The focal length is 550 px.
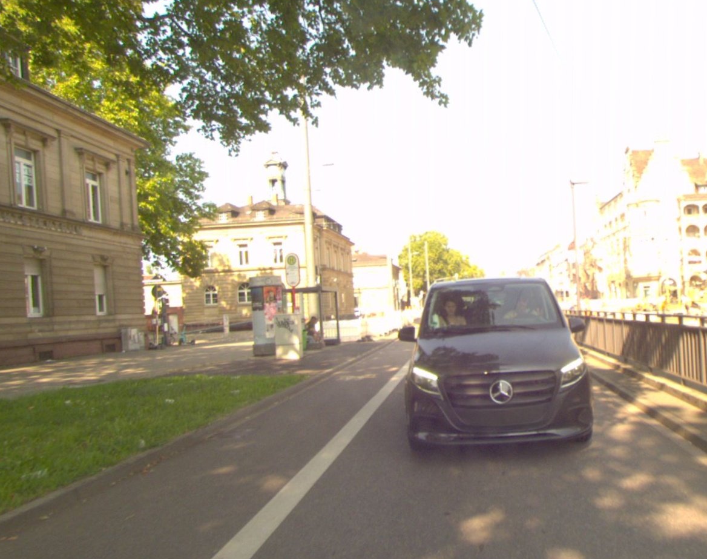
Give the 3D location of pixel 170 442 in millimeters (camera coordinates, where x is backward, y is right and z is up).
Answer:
(-7462, -2141, -2059)

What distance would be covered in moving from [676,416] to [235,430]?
6105 mm

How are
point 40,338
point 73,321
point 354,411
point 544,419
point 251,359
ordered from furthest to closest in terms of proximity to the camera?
1. point 73,321
2. point 40,338
3. point 251,359
4. point 354,411
5. point 544,419

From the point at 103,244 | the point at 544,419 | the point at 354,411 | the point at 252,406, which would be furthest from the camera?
the point at 103,244

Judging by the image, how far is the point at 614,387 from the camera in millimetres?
8422

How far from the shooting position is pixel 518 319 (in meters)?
7.01

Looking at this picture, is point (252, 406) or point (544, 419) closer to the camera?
point (544, 419)

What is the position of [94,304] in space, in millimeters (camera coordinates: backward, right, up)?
(-25069, -9880, -1113)

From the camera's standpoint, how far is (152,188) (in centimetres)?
3307

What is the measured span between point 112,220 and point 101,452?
70.5 feet

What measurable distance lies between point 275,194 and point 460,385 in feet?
190

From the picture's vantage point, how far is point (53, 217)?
23658mm

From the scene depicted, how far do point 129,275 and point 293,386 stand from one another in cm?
1763

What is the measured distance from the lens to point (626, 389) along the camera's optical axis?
8104 mm

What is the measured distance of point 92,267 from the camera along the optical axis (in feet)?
83.0

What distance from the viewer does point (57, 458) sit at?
6.98 meters

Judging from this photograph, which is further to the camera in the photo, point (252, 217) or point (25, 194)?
point (252, 217)

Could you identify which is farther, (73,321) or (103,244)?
(103,244)

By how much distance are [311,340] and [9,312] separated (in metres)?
9.65

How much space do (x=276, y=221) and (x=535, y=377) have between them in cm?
5150

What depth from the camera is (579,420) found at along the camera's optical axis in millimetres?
5133

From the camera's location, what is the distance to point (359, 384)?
12.5 meters

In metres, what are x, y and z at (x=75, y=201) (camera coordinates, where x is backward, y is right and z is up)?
(-24.88, -10.36, 2.95)
